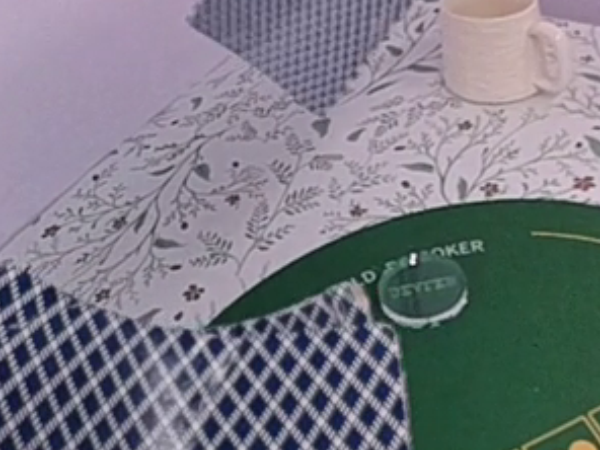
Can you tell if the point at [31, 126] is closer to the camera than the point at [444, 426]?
No
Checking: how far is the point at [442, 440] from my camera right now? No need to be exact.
I'd say 37 cm.
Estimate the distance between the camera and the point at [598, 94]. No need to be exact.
It's 59 cm away.
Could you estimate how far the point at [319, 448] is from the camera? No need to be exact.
It's 8 cm away.
